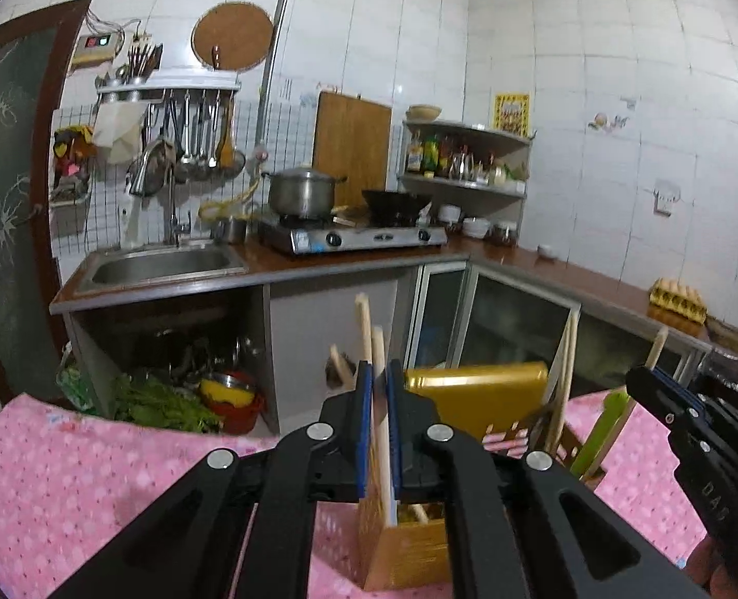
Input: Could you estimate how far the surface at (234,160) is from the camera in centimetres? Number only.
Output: 110.1
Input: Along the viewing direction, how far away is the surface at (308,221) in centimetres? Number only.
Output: 107.5
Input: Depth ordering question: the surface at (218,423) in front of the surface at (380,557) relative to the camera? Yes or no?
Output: No
